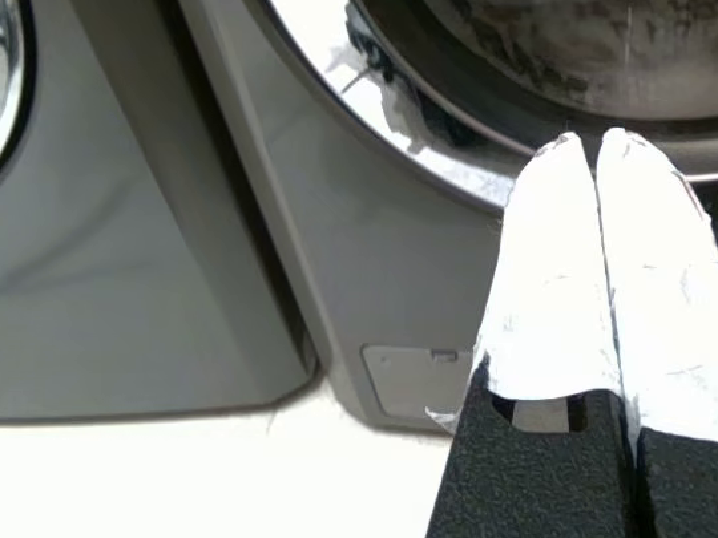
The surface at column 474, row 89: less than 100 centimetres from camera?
Yes.

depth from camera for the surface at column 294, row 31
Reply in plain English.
Looks like 57.1 centimetres.

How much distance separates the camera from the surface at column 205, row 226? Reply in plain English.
The camera is 78.1 centimetres from the surface at column 205, row 226.

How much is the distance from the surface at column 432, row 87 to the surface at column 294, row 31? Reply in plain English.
I'd say 9.6 centimetres.

